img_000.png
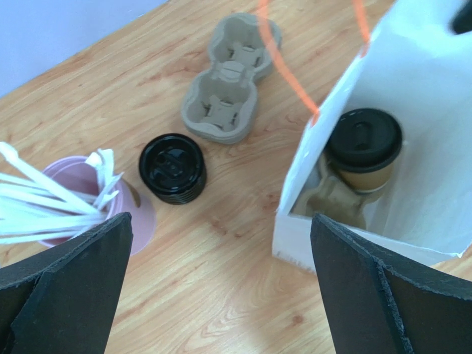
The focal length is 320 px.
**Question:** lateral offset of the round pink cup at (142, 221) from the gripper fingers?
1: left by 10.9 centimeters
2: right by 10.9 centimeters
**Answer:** 1

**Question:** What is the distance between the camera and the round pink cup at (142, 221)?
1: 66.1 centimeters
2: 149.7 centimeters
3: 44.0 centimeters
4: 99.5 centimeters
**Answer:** 3

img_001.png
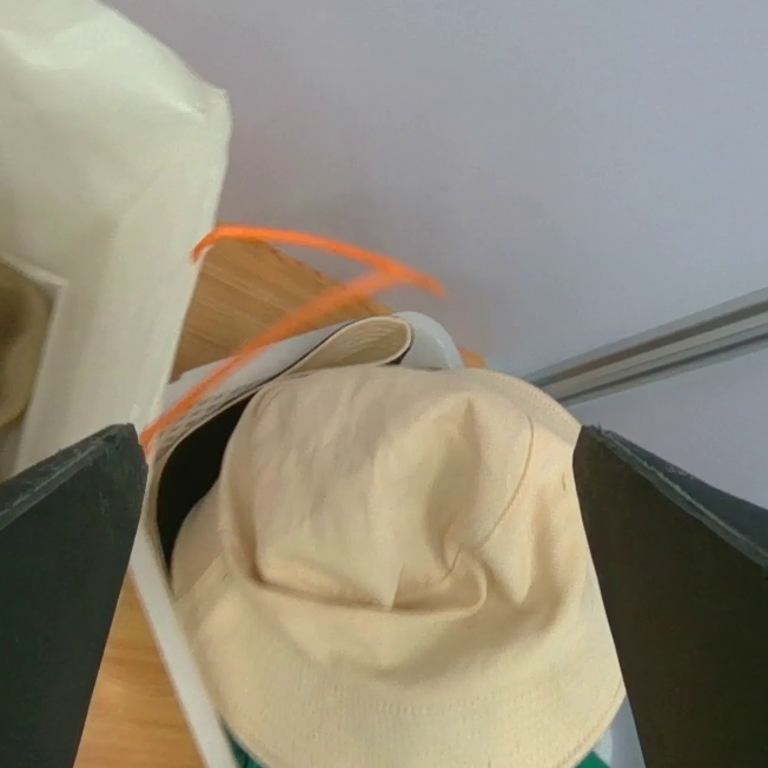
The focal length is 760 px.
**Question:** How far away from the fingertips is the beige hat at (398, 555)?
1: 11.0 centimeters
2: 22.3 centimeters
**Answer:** 2

